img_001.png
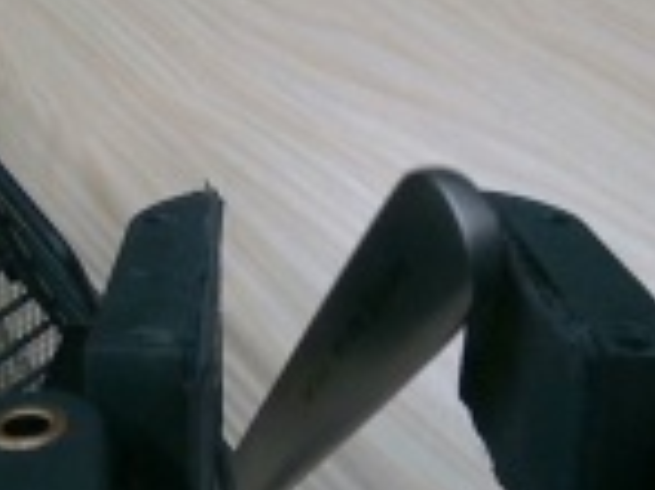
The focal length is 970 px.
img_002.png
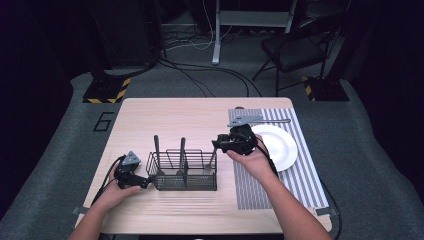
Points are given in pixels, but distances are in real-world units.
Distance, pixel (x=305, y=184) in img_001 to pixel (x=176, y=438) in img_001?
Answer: 26.7cm.
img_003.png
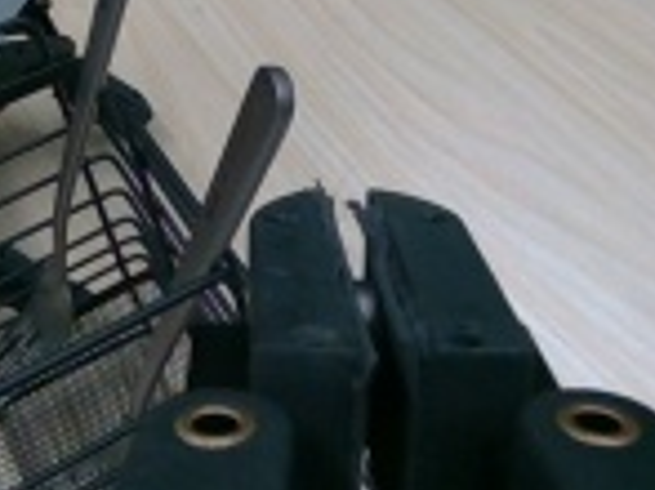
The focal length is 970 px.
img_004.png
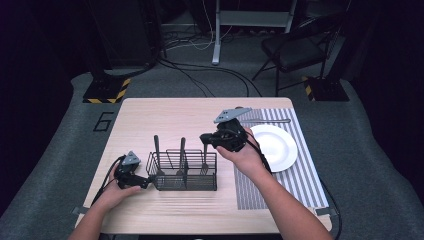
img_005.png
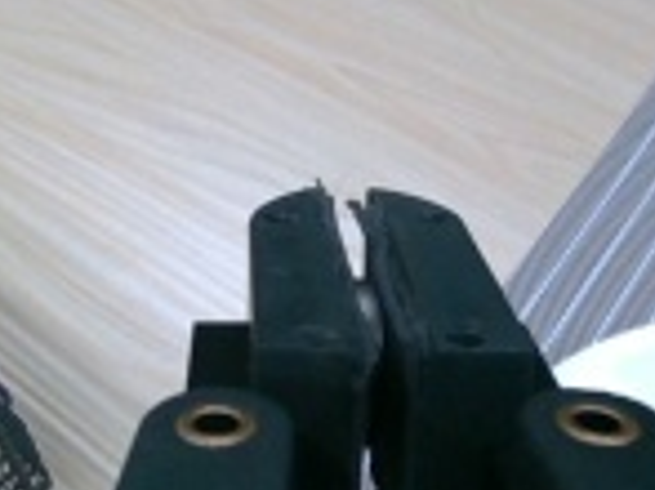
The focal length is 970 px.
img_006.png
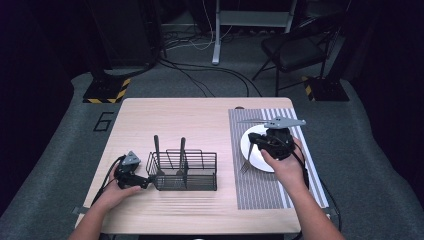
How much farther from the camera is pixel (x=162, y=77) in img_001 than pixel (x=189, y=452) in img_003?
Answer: 30.9cm.
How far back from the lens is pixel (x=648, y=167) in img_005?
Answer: 40.1cm.
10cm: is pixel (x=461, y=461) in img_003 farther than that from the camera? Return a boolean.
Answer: False
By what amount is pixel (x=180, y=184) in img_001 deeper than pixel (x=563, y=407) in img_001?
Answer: 26.6cm.
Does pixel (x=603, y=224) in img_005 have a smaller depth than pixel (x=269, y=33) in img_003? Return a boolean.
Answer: True
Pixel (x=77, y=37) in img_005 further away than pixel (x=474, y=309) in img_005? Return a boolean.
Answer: True
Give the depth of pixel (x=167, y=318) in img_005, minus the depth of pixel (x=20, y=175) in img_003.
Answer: -6.4cm.
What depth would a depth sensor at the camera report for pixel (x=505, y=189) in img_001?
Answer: 33.0cm.
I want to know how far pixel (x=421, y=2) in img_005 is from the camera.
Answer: 46.7cm.
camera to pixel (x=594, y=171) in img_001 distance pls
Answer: 33.1cm.
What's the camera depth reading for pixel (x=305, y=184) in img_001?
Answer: 33.9cm.
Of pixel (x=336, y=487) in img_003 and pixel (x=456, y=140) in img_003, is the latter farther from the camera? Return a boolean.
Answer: True
